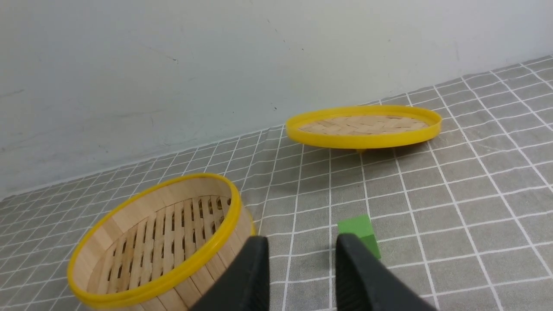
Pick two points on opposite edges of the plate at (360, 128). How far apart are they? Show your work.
Actual size ≈ 20.4 cm
Edges: (286, 130), (440, 126)
Size in the image = sqrt((440 - 286)^2 + (130 - 126)^2) = 154 px
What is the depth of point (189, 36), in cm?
71.3
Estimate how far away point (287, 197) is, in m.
0.56
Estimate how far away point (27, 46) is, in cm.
76.5
